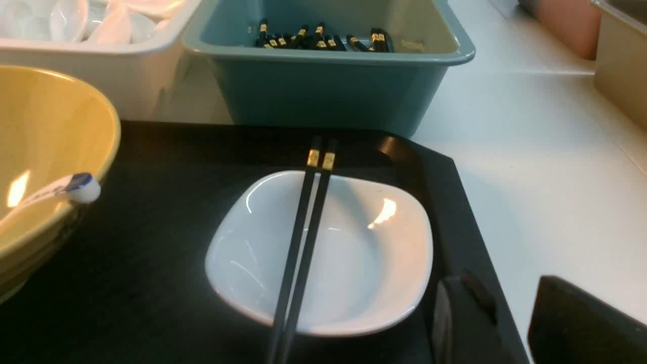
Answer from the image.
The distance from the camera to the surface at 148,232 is 31.0 cm.
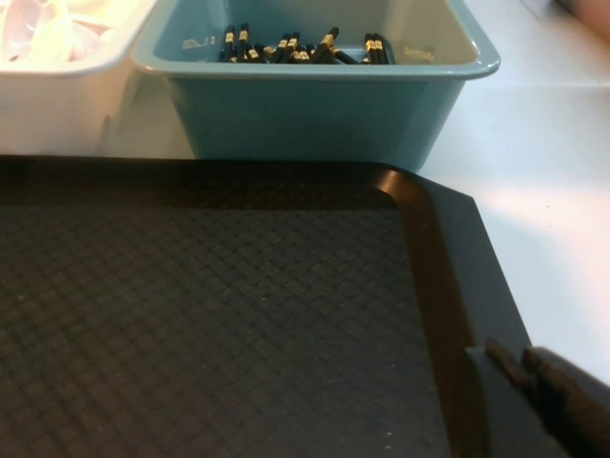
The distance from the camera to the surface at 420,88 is 34.9 cm.
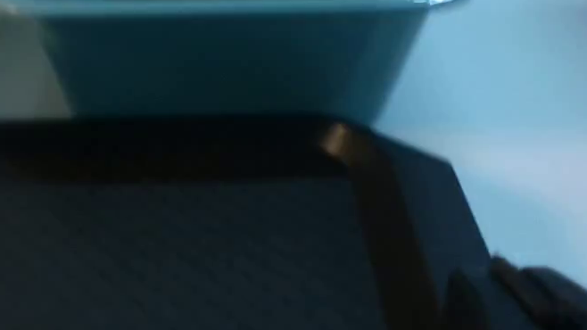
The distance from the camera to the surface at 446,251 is 32.3 cm.
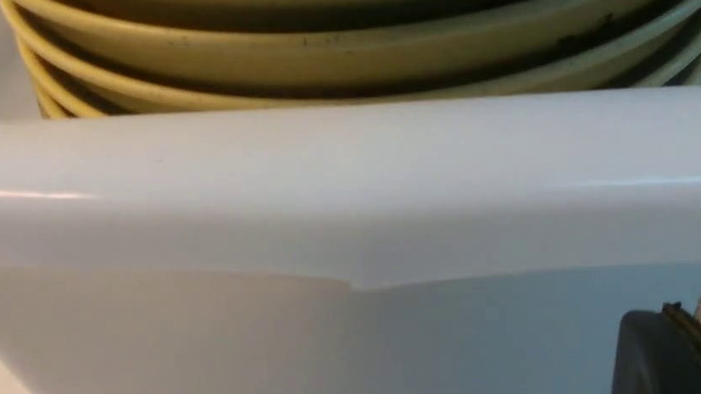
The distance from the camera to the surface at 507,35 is 14.7 cm.
